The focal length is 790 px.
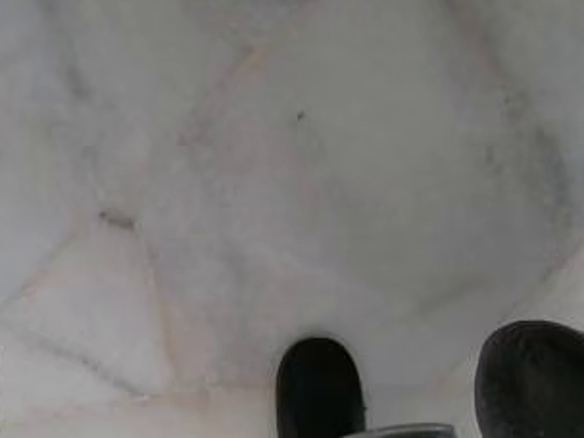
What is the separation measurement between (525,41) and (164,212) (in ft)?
1.13

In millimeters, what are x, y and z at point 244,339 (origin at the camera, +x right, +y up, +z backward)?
(-41, -103, -661)

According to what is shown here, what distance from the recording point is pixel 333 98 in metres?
0.70

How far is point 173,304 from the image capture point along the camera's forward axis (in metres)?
0.66

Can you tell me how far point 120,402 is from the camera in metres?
0.65

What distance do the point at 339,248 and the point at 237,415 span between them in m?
0.17

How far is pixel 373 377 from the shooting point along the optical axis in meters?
0.66

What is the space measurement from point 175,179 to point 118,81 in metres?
0.10

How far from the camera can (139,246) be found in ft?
2.19

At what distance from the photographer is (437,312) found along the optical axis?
677 millimetres

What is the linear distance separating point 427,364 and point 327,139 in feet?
0.69

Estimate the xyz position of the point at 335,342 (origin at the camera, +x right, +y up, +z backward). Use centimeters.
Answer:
(3.5, -10.6, -66.6)

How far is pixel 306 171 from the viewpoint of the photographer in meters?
0.69

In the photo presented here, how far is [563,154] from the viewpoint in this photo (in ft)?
2.32

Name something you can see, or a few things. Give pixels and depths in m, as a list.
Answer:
- pale floor (41, 127): 0.681 m
